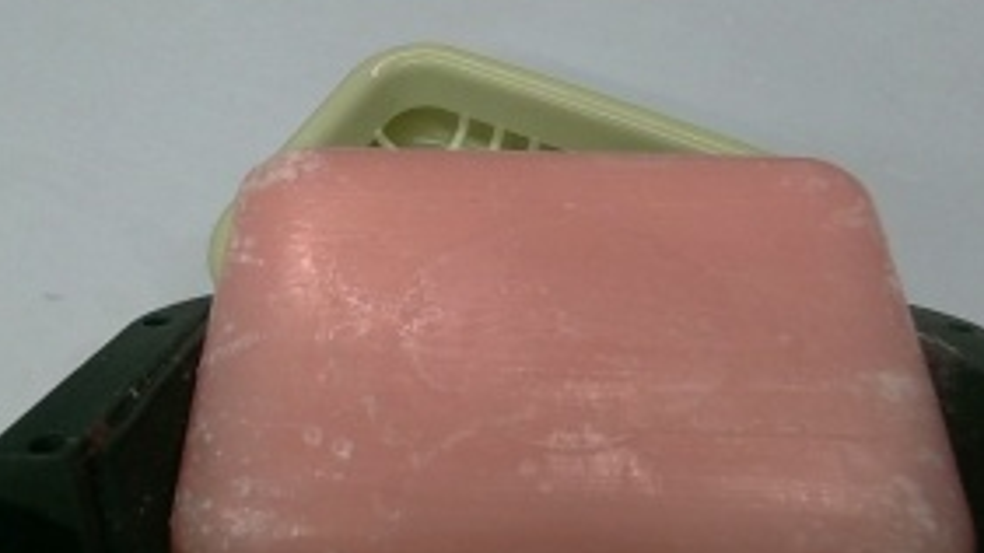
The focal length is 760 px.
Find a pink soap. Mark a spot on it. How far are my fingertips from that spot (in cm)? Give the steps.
Where the fingertips would meet: pixel (542, 355), depth ≈ 11.2 cm
Pink soap: pixel (569, 414), depth ≈ 7.2 cm
Ahead = object depth − fingertip depth = 7.2 − 11.2 = -4.0 cm
Right of the fingertips ≈ -0.1 cm
Down from the fingertips ≈ 0.3 cm
Straight-line distance = √(ahead² + right² + down²) = √((-4.0)² + (-0.1)² + 0.3²) = 4.0 cm
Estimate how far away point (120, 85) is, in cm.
23.9
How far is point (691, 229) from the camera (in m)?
0.083
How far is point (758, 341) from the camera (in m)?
0.076
